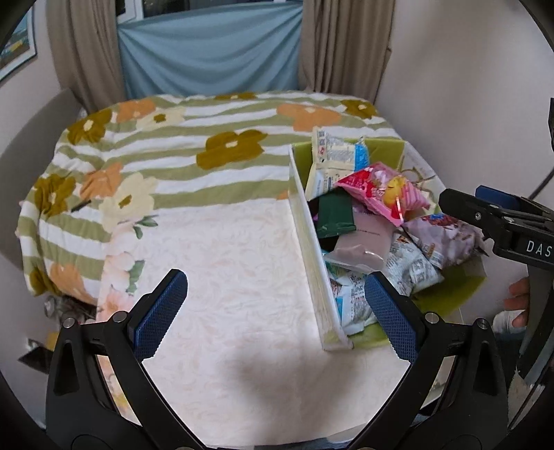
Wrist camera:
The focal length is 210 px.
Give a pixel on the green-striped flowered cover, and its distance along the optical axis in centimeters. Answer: 172,155, 75.7 cm
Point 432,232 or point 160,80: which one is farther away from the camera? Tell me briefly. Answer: Measured from the camera, the farther of point 432,232 and point 160,80 is point 160,80.
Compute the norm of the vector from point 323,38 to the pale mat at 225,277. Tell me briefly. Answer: The pale mat at 225,277 lies at a distance from point 323,38 of about 128.0 cm.
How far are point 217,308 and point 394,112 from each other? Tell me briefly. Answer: The Euclidean distance from point 217,308 to point 394,112 measures 133.0 cm.
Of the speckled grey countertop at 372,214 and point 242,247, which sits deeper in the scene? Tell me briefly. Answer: There isn't a speckled grey countertop in this view.
